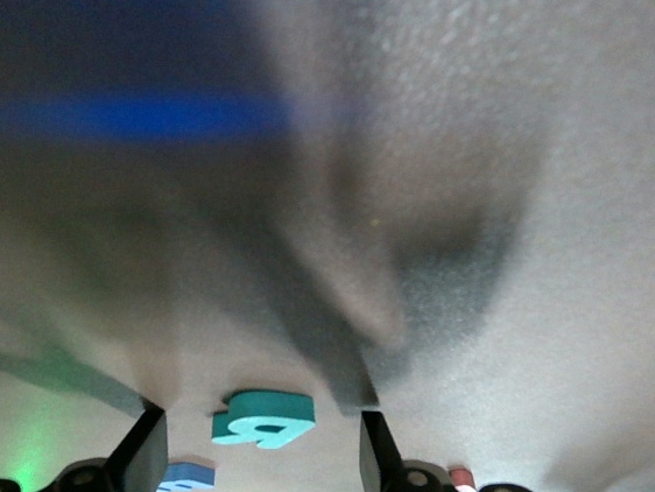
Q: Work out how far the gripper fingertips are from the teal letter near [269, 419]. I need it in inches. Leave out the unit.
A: 1.5
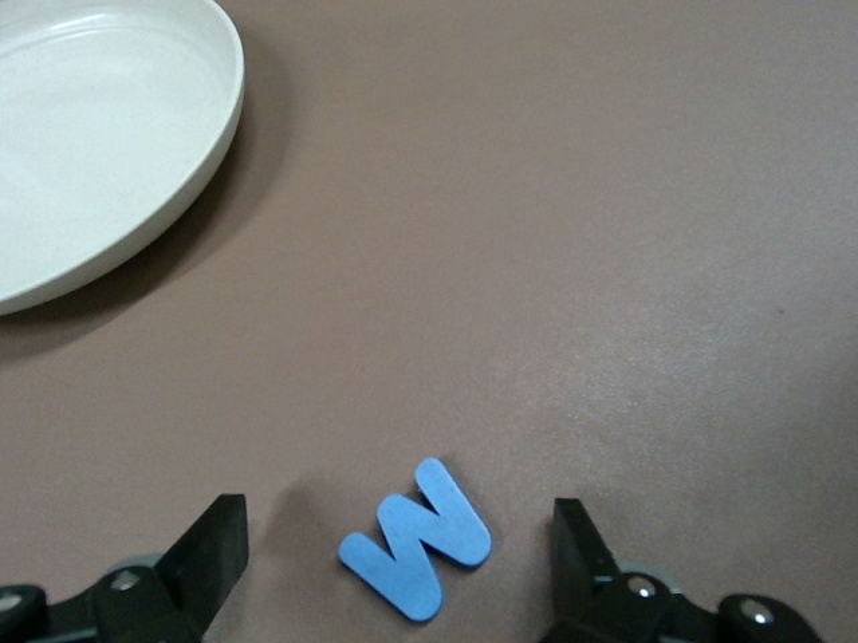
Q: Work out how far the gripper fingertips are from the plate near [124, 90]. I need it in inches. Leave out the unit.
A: 9.6
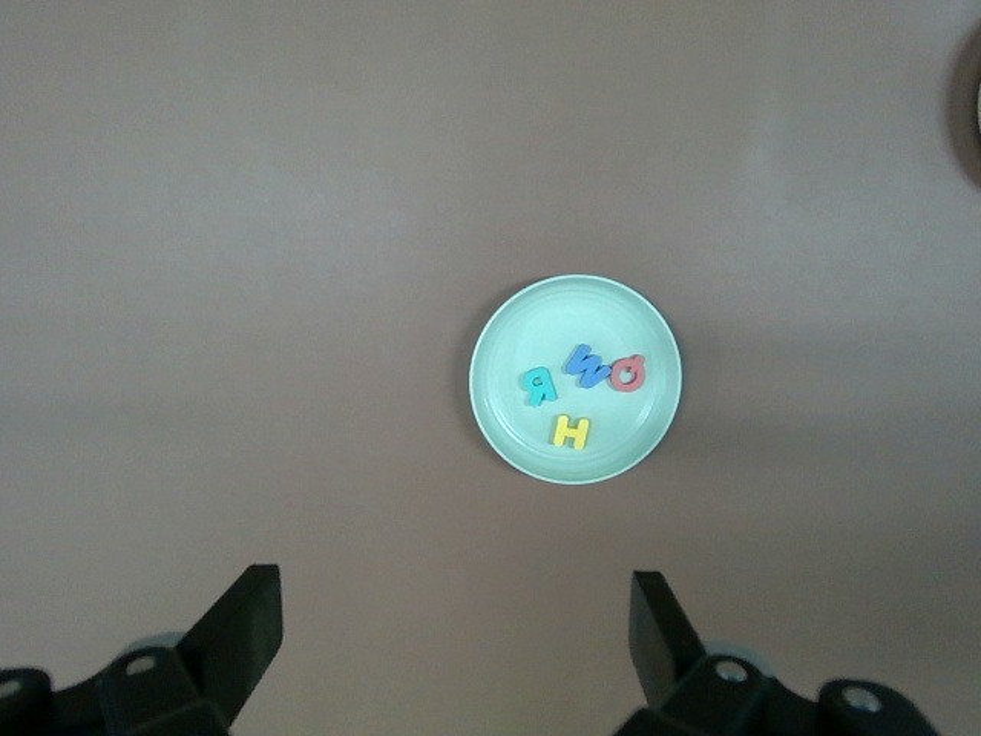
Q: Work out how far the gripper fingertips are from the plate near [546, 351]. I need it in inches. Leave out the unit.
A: 16.6
